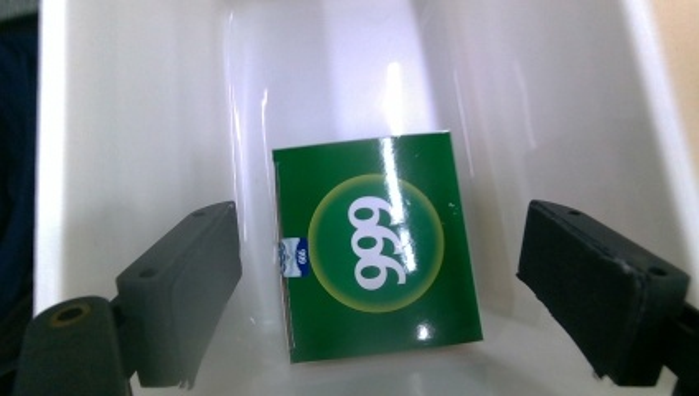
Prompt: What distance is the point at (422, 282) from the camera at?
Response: 136 mm

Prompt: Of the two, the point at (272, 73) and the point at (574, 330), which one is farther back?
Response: The point at (272, 73)

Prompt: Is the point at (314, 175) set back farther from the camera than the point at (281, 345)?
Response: No

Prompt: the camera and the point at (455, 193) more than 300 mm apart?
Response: No

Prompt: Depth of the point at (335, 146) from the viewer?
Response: 143 mm

